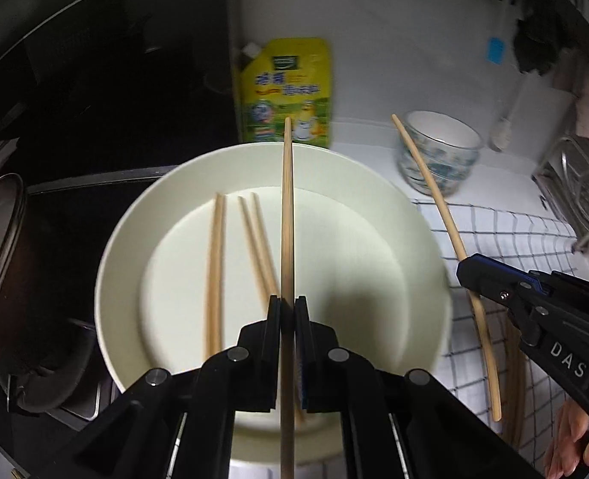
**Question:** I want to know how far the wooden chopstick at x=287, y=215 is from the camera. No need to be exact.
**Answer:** The wooden chopstick at x=287, y=215 sits about 0.15 metres away.

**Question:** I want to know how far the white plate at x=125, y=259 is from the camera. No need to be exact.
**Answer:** The white plate at x=125, y=259 sits about 0.21 metres away.

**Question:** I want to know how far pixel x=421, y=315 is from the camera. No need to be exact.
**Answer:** Pixel x=421, y=315 sits about 0.21 metres away.

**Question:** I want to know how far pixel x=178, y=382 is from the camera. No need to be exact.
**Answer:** Pixel x=178, y=382 sits about 0.07 metres away.

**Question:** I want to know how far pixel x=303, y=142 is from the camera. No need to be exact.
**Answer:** Pixel x=303, y=142 sits about 0.37 metres away.

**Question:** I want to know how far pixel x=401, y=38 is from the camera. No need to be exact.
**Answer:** Pixel x=401, y=38 sits about 0.27 metres away.

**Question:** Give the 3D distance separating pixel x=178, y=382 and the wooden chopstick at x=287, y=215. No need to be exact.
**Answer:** I get 0.11 metres.

